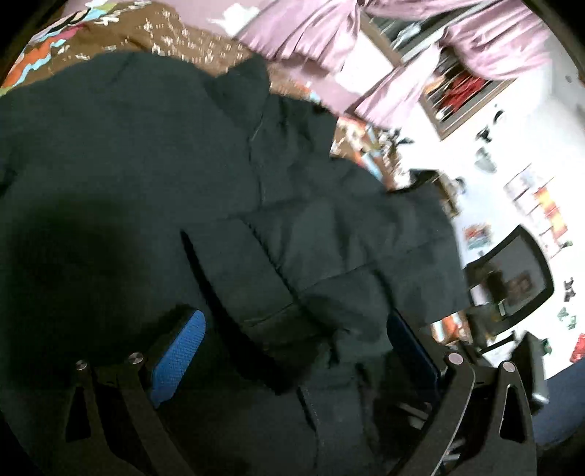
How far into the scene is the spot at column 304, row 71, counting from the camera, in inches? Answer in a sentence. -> Measured from the camera, the spot at column 304, row 71 is 33.4 in away.
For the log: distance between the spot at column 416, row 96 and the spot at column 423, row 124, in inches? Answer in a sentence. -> The distance separating the spot at column 416, row 96 and the spot at column 423, row 124 is roughly 13.9 in.
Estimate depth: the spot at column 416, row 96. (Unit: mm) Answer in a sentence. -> Seen from the camera, the spot at column 416, row 96 lies at a depth of 980 mm.
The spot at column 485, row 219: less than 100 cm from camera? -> no
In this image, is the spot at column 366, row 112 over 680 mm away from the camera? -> yes
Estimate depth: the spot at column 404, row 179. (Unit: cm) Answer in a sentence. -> The spot at column 404, row 179 sits 116.1 cm from the camera.
